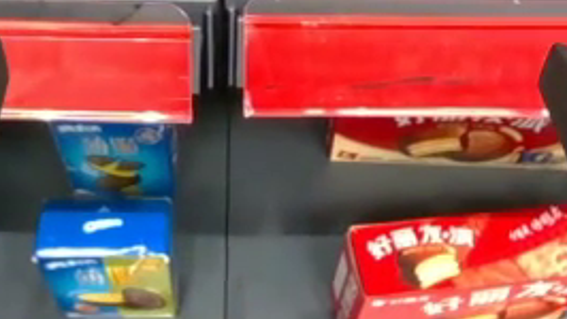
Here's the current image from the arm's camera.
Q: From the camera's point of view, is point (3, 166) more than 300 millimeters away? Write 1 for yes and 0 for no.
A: 1
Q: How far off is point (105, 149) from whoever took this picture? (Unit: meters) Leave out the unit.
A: 0.549
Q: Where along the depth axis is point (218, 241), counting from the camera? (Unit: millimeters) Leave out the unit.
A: 611
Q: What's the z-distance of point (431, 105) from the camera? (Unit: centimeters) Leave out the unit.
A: 26.7
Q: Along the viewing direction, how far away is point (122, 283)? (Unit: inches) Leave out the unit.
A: 20.0
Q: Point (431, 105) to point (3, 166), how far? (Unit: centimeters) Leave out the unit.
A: 47.2
